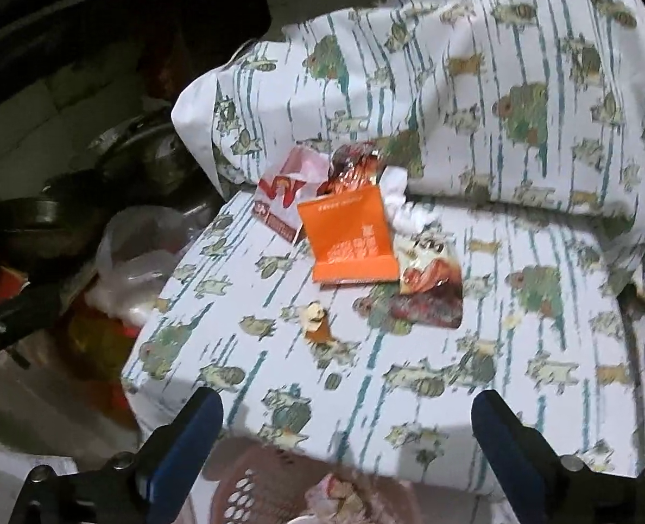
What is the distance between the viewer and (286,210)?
439 millimetres

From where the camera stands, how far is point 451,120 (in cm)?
32.9

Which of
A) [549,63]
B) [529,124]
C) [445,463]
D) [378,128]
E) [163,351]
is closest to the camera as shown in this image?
[445,463]

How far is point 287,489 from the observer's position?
0.394 metres

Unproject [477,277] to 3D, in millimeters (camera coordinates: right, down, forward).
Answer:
(164, 14, 328)

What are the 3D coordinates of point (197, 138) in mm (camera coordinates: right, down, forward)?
(-194, -195, 469)

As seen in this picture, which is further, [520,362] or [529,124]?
[529,124]

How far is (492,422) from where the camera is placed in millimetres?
86

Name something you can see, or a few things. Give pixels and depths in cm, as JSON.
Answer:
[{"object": "red-and-white paper bag", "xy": [283, 195], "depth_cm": 44.5}, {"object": "orange carton", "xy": [351, 241], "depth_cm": 37.1}, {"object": "small torn scrap", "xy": [318, 325], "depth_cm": 31.7}, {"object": "shiny red wrapper", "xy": [430, 285], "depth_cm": 32.2}, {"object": "patterned tablecloth", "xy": [556, 407], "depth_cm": 20.4}]

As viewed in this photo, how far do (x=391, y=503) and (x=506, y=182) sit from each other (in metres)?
0.458

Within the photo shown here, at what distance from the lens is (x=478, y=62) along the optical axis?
0.270 metres

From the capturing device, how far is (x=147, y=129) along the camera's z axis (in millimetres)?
454

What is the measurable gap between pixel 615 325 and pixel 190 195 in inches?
27.39

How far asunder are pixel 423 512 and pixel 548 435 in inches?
13.83

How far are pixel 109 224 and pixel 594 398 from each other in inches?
26.90

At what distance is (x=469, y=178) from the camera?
36.5 cm

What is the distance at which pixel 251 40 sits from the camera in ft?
1.589

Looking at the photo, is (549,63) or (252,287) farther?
(252,287)
